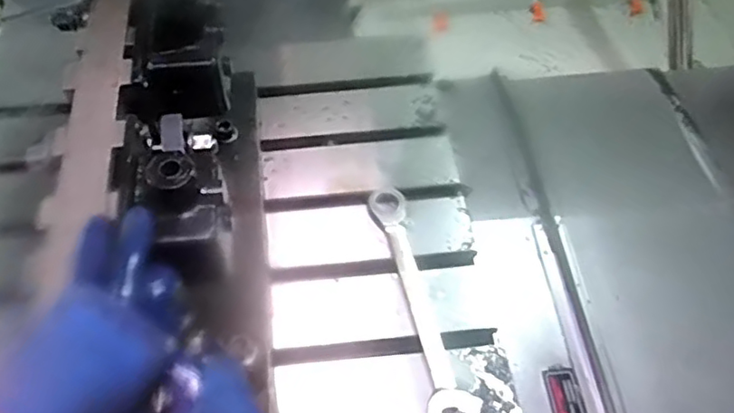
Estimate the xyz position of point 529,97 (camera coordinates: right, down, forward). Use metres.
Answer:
(0.266, -0.179, 1.041)

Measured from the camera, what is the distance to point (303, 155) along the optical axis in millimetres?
848

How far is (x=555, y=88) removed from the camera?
3.506 ft

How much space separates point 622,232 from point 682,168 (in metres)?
0.176

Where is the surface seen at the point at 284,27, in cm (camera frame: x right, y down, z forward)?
(-22.8, -49.2, 171.0)

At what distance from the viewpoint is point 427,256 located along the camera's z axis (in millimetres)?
743

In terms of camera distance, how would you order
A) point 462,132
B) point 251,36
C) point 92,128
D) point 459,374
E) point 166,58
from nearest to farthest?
point 92,128, point 166,58, point 459,374, point 462,132, point 251,36

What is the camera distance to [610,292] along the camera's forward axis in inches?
32.80

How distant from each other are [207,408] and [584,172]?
673 millimetres

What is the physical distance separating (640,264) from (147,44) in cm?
66.4

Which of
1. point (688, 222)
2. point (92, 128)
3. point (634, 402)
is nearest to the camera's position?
point (92, 128)

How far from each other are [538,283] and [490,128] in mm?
267

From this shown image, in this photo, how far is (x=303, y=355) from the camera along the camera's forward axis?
26.86 inches

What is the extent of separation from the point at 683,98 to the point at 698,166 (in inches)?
5.98

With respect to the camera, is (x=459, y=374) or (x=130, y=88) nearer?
(x=130, y=88)

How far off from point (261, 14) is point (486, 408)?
133.2cm

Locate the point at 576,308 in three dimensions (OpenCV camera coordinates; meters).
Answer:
(0.271, 0.133, 0.823)

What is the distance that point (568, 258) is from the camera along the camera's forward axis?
0.847 meters

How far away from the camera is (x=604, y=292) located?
2.739ft

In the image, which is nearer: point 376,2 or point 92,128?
point 92,128

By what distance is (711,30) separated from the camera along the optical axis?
1883 mm

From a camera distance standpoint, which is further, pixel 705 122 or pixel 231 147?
pixel 705 122

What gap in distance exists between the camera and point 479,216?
2.982ft
